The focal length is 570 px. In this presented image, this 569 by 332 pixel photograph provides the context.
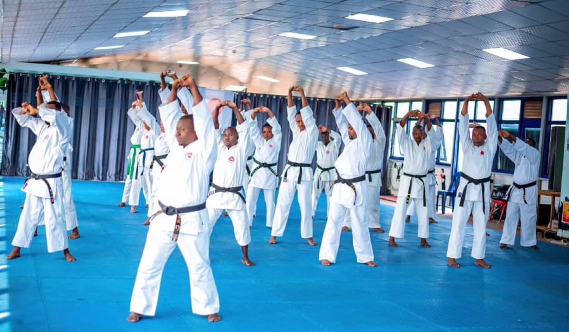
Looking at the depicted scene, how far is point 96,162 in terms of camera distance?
493 inches

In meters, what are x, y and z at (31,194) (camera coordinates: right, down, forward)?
(-2.20, 0.25, 4.95)

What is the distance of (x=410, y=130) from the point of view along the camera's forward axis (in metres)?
14.7

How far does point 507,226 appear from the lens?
25.4 feet

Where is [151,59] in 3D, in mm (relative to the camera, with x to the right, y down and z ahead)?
(-3086, -2490, 13258)

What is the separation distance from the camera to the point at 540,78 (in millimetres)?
9672

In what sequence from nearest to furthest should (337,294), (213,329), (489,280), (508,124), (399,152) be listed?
(213,329) → (337,294) → (489,280) → (508,124) → (399,152)

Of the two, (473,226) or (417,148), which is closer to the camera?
(473,226)

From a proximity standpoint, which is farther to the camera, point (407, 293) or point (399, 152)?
point (399, 152)

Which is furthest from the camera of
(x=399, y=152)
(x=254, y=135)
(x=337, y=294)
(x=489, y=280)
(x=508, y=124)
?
(x=399, y=152)

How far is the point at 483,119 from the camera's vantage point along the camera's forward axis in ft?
41.7

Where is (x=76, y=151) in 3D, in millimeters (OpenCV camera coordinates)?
(-4528, -315, 12398)

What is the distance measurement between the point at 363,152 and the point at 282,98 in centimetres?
852

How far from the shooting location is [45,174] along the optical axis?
4.99 meters

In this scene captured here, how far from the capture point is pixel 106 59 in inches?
510

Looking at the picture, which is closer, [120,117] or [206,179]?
[206,179]

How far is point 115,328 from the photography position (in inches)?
136

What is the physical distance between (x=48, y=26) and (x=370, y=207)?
4.96m

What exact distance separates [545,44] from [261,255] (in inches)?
186

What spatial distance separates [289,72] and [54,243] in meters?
9.04

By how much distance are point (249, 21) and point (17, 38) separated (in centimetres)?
329

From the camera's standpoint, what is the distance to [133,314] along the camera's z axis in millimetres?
3602

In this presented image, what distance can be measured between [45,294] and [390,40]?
6.26 metres
